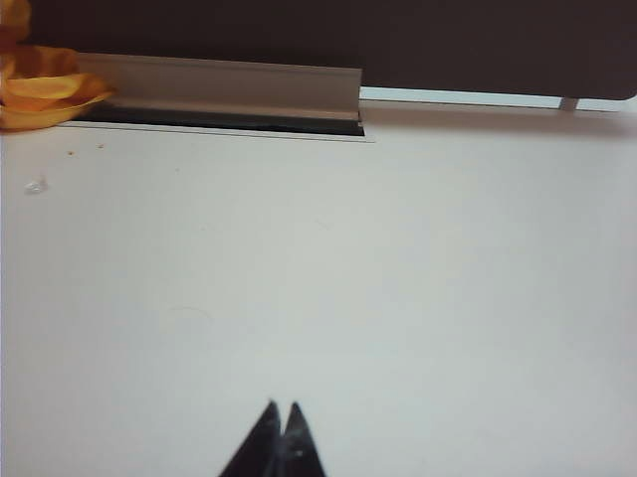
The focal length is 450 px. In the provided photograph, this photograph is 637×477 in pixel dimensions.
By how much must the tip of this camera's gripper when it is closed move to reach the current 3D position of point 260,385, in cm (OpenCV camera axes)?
(-2.8, 4.4, 15.9)

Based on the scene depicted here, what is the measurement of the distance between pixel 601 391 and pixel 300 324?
0.593 ft

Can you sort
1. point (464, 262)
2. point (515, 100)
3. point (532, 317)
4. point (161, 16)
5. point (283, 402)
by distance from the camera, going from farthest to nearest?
point (515, 100)
point (161, 16)
point (464, 262)
point (532, 317)
point (283, 402)

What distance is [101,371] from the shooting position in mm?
258

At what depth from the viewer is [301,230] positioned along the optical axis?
0.384 m

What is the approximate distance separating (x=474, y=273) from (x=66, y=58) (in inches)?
22.23

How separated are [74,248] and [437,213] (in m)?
0.305

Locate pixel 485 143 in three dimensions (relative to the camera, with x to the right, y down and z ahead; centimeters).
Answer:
(19.4, -11.8, 55.5)

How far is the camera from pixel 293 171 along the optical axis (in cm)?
47.3

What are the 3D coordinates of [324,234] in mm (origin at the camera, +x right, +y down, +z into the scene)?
(-2, -5, 380)

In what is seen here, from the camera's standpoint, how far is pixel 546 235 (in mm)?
393

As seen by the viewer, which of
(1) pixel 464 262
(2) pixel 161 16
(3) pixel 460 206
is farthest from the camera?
(2) pixel 161 16

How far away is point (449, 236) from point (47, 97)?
0.486 meters

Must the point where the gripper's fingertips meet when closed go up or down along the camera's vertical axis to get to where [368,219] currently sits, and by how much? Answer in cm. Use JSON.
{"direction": "up", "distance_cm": 5.6}

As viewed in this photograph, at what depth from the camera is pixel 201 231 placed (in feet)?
1.237

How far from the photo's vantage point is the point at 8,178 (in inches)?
17.23

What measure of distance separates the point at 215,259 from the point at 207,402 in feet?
0.417

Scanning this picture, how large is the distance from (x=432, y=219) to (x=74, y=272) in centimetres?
29.1

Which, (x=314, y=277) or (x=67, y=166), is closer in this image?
(x=314, y=277)

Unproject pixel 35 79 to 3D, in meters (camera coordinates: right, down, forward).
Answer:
(-0.334, -0.184, 0.518)

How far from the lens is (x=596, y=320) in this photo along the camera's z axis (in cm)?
30.7

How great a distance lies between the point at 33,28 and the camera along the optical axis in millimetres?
580

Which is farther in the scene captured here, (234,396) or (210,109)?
(210,109)

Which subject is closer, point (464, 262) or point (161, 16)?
point (464, 262)

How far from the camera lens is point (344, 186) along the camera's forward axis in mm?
452

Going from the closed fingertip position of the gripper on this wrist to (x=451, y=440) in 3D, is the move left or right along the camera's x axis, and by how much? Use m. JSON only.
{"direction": "right", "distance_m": 0.072}

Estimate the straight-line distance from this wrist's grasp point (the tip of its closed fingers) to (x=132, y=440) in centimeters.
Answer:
16.7
